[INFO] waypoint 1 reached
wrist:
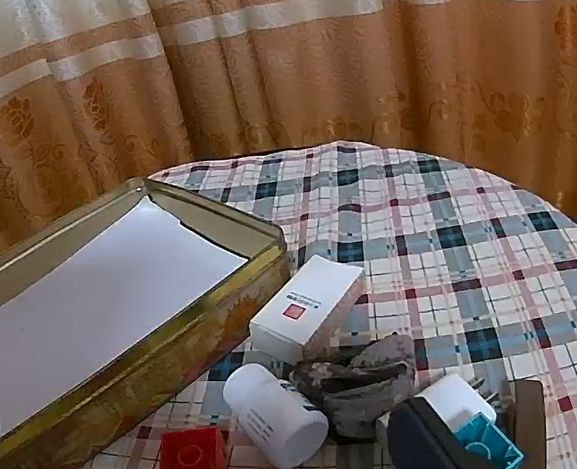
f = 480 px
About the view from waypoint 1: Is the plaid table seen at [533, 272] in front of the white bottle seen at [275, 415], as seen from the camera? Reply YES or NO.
NO
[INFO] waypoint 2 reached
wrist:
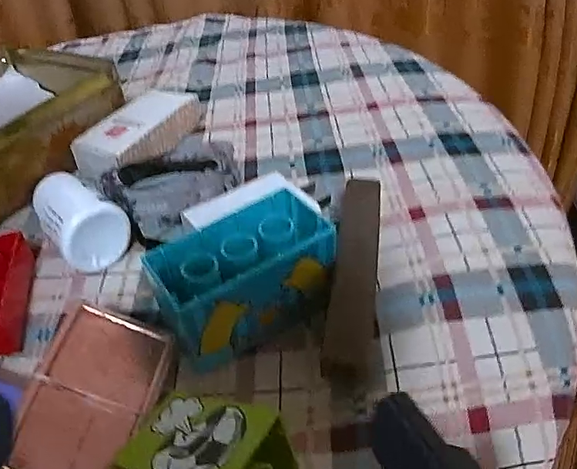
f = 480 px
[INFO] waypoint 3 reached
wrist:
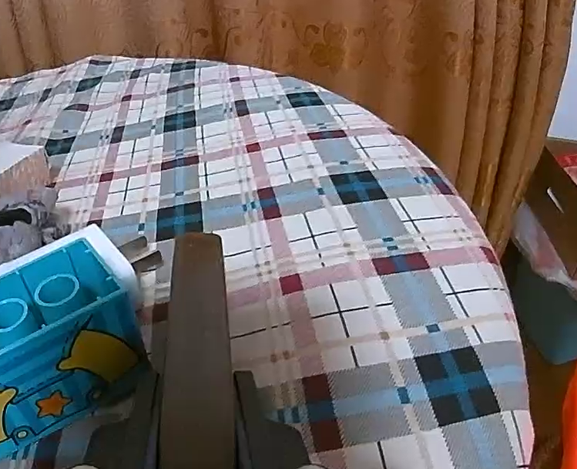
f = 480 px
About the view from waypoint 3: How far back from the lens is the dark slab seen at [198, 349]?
I'd estimate 4.4 inches.
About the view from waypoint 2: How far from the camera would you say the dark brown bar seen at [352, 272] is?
Somewhere near 6.9 inches.
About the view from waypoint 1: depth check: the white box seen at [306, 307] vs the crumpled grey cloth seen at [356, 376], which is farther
the white box
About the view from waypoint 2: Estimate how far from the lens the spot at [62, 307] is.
The spot at [62, 307] sits about 7.8 inches away.
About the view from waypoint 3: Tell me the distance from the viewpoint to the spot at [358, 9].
Estimated at 25.5 inches.
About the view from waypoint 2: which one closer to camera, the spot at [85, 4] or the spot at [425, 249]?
Pretty sure it's the spot at [425, 249].
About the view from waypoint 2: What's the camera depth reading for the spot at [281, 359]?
About 6.7 inches.
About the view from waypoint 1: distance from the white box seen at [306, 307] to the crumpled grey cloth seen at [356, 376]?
They're about 2.8 inches apart.
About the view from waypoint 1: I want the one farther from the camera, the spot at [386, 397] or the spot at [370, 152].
The spot at [370, 152], I'd say.
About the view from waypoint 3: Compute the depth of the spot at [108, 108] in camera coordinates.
12.6 inches or so.
